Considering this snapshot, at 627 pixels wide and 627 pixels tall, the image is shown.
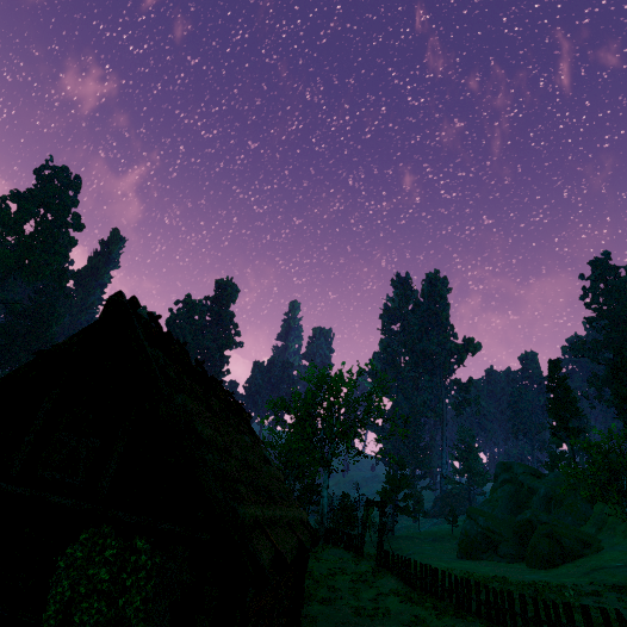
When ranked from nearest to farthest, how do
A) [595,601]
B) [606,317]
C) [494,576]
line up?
[595,601]
[494,576]
[606,317]

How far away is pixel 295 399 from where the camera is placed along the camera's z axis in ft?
113

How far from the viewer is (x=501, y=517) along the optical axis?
4605 centimetres

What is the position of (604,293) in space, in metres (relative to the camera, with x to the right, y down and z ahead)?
(54.61, -4.00, 74.15)

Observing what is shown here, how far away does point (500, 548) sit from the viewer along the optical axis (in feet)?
136

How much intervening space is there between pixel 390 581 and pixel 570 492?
124ft

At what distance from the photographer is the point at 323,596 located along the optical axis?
20.5 m

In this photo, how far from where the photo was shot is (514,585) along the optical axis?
2602cm

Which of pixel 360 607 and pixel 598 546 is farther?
pixel 598 546

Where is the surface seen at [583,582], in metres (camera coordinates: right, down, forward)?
(19.64, 19.53, 30.01)

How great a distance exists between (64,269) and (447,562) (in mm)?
75476

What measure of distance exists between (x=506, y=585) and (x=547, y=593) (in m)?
2.35

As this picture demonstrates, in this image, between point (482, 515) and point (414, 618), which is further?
point (482, 515)

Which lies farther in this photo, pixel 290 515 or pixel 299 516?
pixel 299 516

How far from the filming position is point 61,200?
7518 cm

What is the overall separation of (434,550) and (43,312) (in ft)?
254

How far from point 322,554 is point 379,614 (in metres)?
9.82

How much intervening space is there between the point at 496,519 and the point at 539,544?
826 centimetres

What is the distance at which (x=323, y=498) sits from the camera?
35.2 m

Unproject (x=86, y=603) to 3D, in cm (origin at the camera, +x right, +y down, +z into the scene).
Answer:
(-377, 477, 643)

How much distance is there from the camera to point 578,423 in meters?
83.3

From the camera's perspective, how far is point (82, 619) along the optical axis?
641cm

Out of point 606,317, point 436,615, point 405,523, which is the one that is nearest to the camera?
point 436,615
